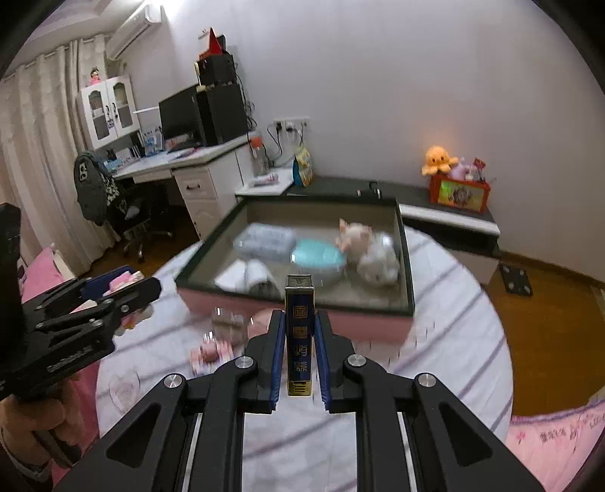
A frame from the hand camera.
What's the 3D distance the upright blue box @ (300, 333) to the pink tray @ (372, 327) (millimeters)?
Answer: 131
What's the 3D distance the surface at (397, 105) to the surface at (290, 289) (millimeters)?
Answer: 1316
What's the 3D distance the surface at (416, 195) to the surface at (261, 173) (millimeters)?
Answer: 962
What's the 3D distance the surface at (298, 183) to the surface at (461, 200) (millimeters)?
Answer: 917
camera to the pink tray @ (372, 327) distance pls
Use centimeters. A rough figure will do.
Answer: 21
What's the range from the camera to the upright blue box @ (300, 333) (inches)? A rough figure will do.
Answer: 4
